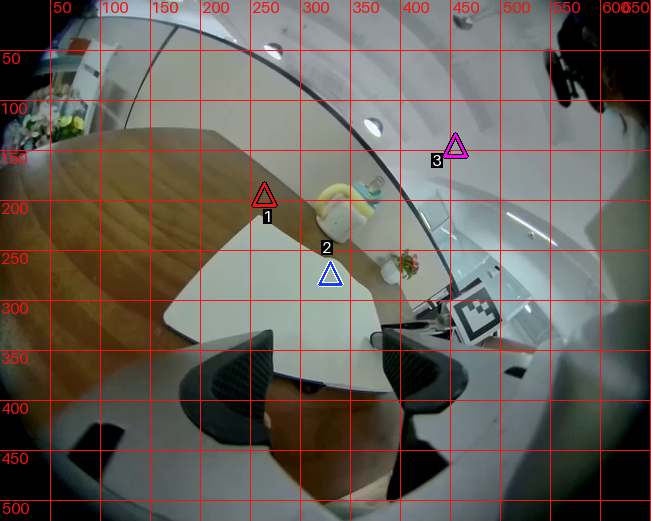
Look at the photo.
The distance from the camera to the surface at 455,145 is 212.6 centimetres.
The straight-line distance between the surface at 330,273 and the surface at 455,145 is 385.2 centimetres.
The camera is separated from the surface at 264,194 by 30.4 centimetres.
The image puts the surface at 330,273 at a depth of 27.0 centimetres.
